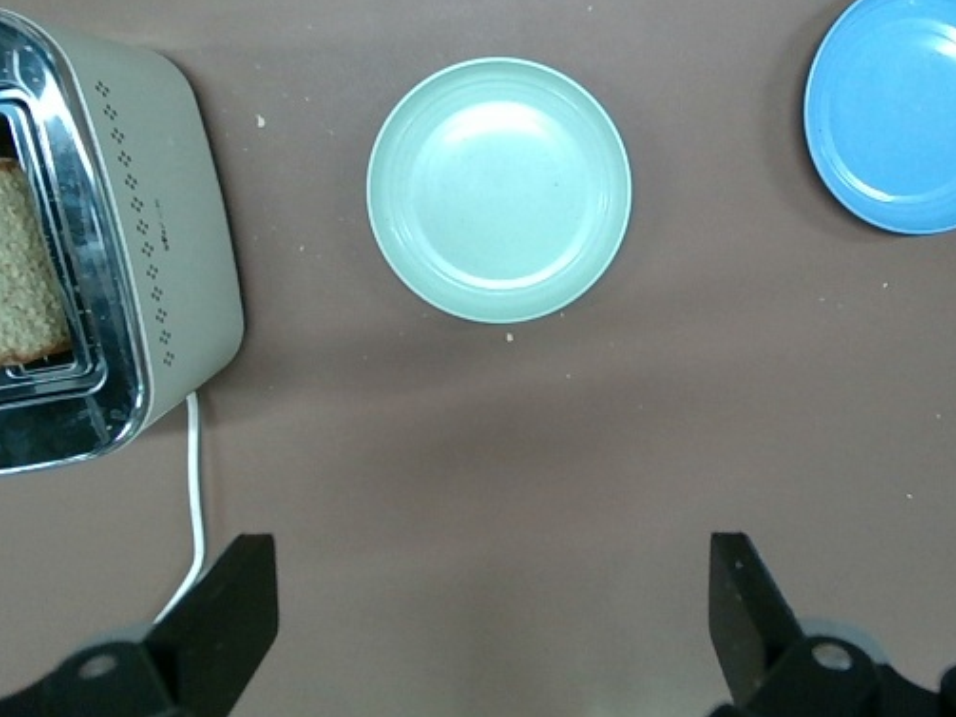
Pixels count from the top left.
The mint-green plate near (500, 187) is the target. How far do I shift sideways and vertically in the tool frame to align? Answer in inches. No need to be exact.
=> left by 1 inch, up by 4 inches
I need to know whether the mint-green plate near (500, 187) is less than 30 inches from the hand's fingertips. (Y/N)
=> Y
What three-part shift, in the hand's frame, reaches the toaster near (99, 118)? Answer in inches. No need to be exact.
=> left by 9 inches, up by 5 inches, forward by 10 inches
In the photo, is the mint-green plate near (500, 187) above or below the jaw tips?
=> above
